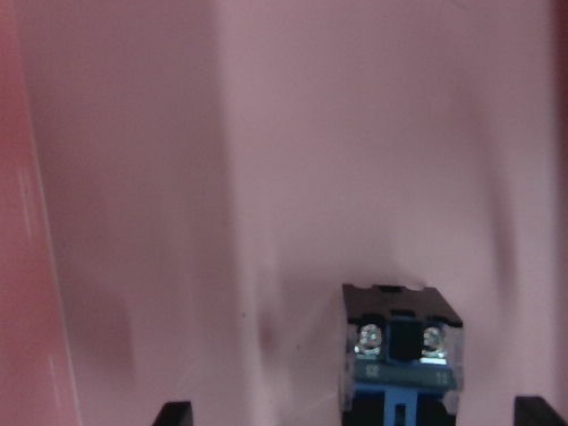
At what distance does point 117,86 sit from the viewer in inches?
6.29

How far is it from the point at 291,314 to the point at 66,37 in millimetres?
107

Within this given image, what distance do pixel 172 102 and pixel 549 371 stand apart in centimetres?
14.6

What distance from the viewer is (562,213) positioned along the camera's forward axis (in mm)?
157

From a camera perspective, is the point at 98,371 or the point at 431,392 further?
the point at 98,371

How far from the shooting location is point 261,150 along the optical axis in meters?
0.160

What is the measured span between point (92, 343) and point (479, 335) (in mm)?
125

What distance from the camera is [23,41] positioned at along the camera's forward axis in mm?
159

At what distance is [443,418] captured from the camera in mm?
132

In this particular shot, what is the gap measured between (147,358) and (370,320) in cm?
8.0

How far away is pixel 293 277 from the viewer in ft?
0.544

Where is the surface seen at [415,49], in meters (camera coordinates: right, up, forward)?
(0.038, 0.048, 0.153)

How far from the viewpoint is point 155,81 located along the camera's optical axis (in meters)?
0.159

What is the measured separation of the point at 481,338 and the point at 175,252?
0.331 feet

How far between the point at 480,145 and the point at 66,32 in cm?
12.7

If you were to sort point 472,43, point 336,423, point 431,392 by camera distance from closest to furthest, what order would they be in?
point 431,392, point 472,43, point 336,423

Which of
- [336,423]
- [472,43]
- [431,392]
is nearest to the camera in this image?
[431,392]

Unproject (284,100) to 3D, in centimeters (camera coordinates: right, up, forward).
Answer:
(0.0, 3.4, 15.7)

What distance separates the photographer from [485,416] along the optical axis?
0.169m

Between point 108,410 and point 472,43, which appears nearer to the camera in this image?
point 472,43

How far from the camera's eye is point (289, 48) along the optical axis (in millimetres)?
155

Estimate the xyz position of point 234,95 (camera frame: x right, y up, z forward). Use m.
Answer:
(-0.015, 0.035, 0.158)
